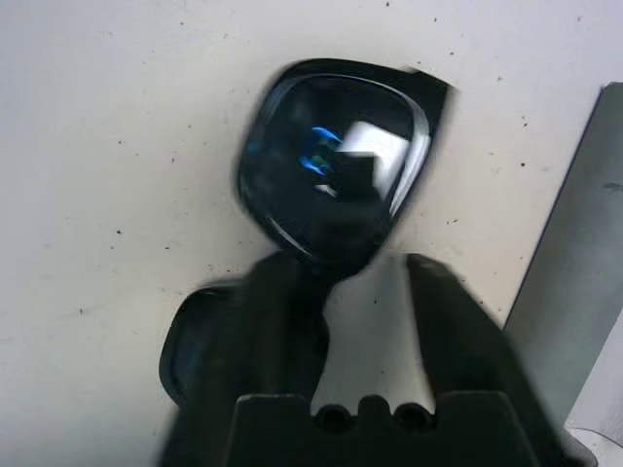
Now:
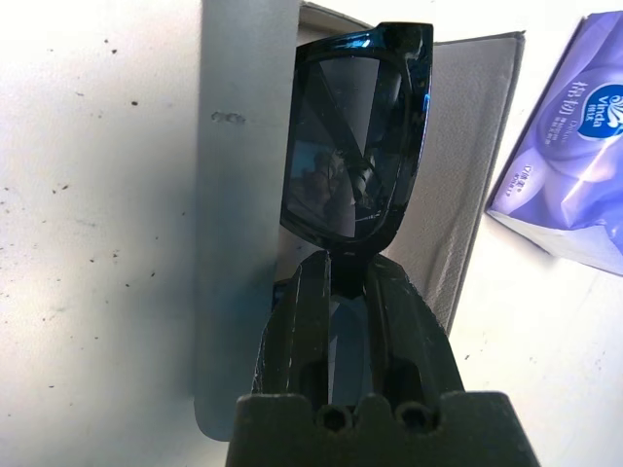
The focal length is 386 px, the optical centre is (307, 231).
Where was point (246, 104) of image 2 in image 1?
out of view
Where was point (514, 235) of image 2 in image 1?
out of view
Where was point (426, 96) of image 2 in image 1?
moved
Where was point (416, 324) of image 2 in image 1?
on the gripper
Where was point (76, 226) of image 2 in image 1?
[457, 247]
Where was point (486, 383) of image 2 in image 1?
out of view
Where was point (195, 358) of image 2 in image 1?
hidden
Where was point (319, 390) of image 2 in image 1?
on the gripper
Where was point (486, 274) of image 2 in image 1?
out of view
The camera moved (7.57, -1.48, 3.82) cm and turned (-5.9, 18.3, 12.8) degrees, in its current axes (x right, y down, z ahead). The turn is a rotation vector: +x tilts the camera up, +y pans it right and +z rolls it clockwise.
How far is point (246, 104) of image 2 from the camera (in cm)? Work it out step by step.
Same point in image 1: out of view, so can't triangulate
Estimated depth: about 10.5 cm
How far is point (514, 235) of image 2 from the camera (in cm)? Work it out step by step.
Same point in image 1: out of view, so can't triangulate
Estimated depth: about 24.6 cm
